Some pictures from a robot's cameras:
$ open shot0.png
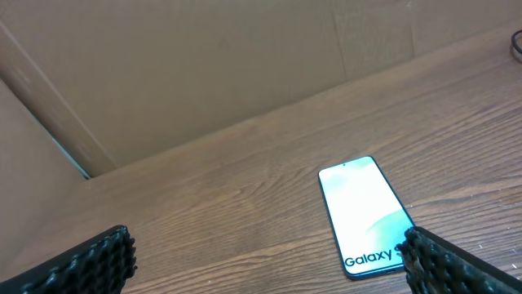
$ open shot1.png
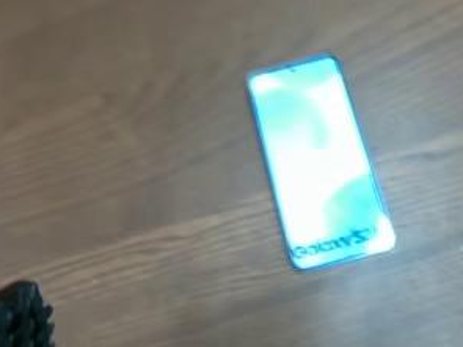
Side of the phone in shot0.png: right.
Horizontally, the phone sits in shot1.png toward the right.
